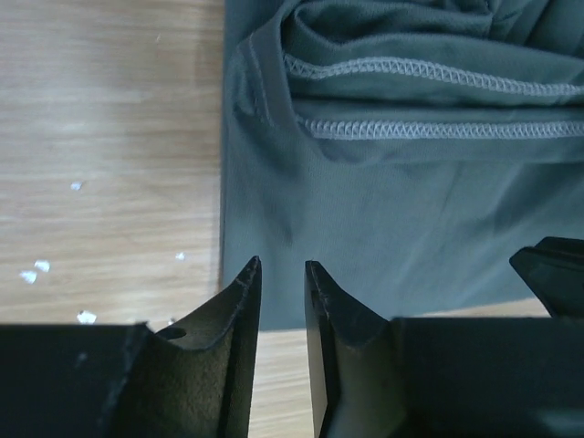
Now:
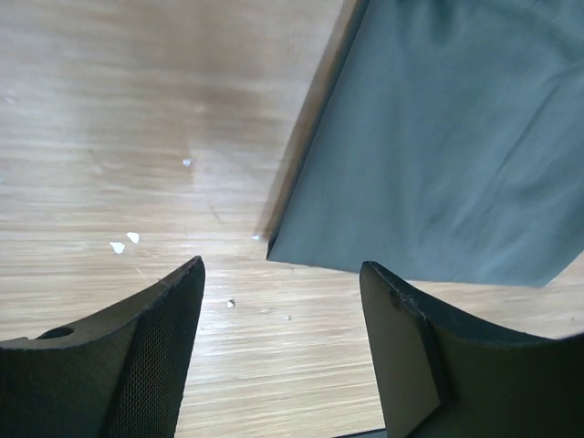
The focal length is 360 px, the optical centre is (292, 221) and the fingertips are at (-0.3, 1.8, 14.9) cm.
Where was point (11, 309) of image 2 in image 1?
out of view
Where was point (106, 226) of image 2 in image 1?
[8, 258]
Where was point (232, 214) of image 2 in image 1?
[145, 235]
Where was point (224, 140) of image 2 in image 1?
[114, 160]
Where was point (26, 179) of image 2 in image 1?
out of view
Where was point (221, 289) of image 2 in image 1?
[159, 309]
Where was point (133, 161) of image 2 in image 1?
[17, 189]
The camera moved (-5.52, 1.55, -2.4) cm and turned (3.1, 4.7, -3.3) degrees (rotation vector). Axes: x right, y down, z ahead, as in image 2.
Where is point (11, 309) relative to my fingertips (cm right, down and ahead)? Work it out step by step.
Match in image 1: out of view, so can't triangulate
Depth: about 19.3 cm
Right of the camera: about -15.3 cm
Down from the camera: about 4.8 cm
From the fingertips = (right, down, depth) - fingertips = (-15.3, 4.8, 19.3) - (-0.3, 1.8, 14.9) = (-15.0, 3.0, 4.4) cm
Between the fingers? no
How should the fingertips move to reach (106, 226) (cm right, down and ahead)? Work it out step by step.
Match in image 1: (8, 258)
Lens distortion: small
Corrected for the turn = (8, 258) rotated by (-3.1, -4.7, 3.3) degrees = (-48, 263)
Disparity in x = -48 - 106 = -154 px
Pixels from centre = -48 - 292 = -340 px
Depth = (focal length * move right - pixels from centre * move ahead) / disparity = (360 * (-5.52) - (-340) * (-2.4)) / (-154) = (-1987.2 - 816) / (-154) = -2803.2 / (-154) = 18.2 cm
Right of the camera = (x - centre x) * depth / focal length = (106 - 292) * 18.2 / 360 = -9.4 cm
Down from the camera = (y - centre y) * depth / focal length = (226 - 221) * 18.2 / 360 = 0.3 cm
From the fingertips = (right, down, depth) - fingertips = (-9.4, 0.3, 18.2) - (-0.3, 1.8, 14.9) = (-9.1, -1.5, 3.3) cm
Between the fingers? no
